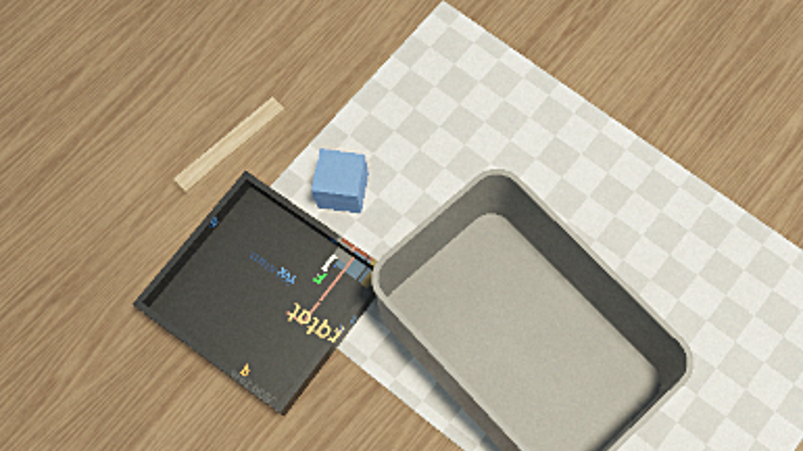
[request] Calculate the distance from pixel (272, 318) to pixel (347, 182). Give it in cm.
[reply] 11.9
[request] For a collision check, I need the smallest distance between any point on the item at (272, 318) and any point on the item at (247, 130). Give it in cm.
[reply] 2.5
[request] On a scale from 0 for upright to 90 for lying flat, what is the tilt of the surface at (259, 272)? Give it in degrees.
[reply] 90
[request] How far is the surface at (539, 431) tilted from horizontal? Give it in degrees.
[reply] 0
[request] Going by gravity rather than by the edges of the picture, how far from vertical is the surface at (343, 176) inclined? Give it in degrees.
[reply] 90
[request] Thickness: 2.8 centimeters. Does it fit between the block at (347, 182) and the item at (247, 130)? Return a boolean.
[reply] true
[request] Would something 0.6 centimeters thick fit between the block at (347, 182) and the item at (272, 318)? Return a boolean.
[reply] true
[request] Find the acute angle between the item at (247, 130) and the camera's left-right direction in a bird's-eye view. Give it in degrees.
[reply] 44
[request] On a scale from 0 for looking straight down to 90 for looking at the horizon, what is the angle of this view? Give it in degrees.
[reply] 21
